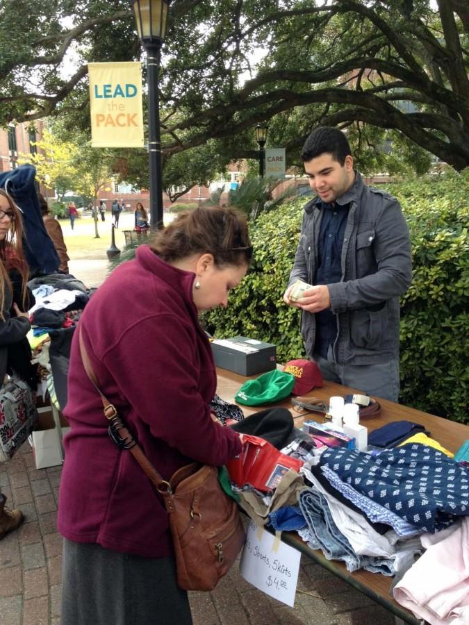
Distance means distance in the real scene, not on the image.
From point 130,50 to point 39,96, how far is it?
1.93 meters

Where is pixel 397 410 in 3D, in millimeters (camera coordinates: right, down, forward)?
(760, 456, 2400)

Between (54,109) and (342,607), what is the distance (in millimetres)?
10777

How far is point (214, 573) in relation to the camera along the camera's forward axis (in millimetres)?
1541

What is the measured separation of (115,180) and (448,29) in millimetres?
11255

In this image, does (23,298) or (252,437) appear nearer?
(252,437)

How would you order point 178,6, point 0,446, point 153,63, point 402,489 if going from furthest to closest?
1. point 178,6
2. point 153,63
3. point 0,446
4. point 402,489

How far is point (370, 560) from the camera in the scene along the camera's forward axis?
1.42 meters

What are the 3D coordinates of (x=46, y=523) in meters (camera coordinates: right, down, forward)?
(-1.21, 1.37, 3.32)

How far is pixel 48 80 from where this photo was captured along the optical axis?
32.1 ft

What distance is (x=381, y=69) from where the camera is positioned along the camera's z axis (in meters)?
11.9

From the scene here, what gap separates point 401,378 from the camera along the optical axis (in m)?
3.80

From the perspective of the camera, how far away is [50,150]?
1243 inches

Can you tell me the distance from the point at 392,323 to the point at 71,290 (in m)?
2.30

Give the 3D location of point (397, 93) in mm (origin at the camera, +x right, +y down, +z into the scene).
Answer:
(4436, -5981, 14008)

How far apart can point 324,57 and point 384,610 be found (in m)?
12.5

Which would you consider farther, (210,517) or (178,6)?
(178,6)

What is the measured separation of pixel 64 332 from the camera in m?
3.23

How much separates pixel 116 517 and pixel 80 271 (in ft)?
43.8

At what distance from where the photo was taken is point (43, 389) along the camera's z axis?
3588 mm

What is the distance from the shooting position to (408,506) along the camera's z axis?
1394 millimetres

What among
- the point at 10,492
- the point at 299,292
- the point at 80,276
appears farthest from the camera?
the point at 80,276

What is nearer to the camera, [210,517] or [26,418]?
[210,517]
